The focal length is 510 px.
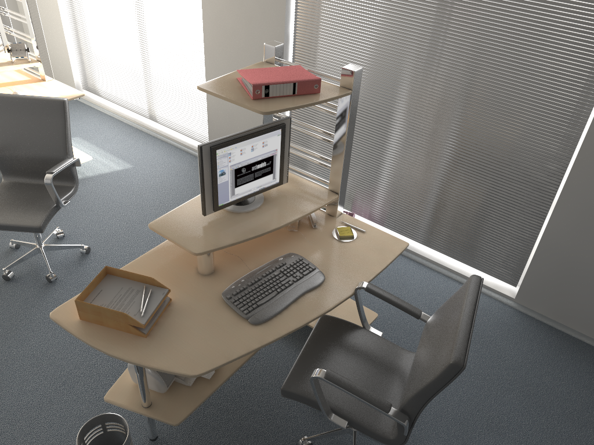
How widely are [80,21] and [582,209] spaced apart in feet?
15.5

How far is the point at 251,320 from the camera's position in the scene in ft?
7.18

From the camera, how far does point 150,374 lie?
234cm

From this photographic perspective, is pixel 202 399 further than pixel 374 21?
No

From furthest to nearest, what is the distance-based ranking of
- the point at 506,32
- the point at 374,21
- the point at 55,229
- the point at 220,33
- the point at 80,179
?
the point at 80,179
the point at 220,33
the point at 55,229
the point at 374,21
the point at 506,32

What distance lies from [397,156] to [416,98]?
436 millimetres

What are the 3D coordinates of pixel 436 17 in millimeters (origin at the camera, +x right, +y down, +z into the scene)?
(797, -1174, 2937)

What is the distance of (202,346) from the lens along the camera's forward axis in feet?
6.82

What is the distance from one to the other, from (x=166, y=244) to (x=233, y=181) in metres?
0.48

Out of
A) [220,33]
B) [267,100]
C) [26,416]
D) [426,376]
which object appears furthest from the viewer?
[220,33]

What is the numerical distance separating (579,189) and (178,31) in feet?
10.6

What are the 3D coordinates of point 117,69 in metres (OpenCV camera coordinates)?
(-1.76, -1.50, 5.05)

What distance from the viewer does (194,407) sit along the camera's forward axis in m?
2.36

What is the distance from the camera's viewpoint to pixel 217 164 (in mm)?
2325

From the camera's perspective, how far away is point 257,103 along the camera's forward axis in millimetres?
2222

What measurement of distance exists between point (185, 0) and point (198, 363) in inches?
123

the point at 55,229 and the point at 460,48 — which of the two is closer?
the point at 460,48

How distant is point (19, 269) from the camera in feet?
11.2

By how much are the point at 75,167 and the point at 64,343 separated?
1126mm

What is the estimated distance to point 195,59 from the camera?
4.32 metres

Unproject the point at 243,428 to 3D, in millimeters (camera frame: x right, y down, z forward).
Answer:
(-271, 1040, 2595)

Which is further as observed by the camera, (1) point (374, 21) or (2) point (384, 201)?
(2) point (384, 201)

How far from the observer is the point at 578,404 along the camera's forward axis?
9.26ft
